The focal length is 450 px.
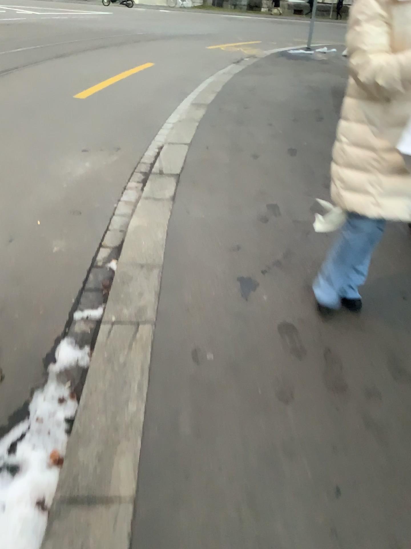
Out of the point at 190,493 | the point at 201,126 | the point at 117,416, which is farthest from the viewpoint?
the point at 201,126

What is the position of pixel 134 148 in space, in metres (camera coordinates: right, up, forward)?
(-0.67, 1.15, 4.33)

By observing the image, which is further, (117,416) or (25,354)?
(25,354)

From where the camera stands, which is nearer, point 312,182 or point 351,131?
point 351,131

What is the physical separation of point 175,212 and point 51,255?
0.87 metres

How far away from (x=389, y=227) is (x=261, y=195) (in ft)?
3.56

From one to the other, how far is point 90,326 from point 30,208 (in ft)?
4.62

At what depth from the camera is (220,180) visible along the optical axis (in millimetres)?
3592

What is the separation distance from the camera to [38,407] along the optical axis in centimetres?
171

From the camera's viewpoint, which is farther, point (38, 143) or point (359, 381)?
point (38, 143)

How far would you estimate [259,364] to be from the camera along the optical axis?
183 cm

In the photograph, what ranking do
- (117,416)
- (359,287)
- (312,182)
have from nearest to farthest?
1. (117,416)
2. (359,287)
3. (312,182)

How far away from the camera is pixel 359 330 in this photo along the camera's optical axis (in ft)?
6.70

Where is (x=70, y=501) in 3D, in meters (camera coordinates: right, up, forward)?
(-0.40, -0.69, 1.33)

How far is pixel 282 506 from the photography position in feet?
4.40

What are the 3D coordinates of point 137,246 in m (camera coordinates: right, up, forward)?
(-0.39, 0.13, 2.61)

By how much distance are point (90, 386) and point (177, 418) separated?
39 cm

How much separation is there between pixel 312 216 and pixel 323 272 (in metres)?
1.07

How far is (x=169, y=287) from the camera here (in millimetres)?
2260

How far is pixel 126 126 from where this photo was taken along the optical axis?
16.0 feet

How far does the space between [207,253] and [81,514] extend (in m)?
1.53

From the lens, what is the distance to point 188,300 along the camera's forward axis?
2.17 meters

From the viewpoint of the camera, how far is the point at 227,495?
1.36 m
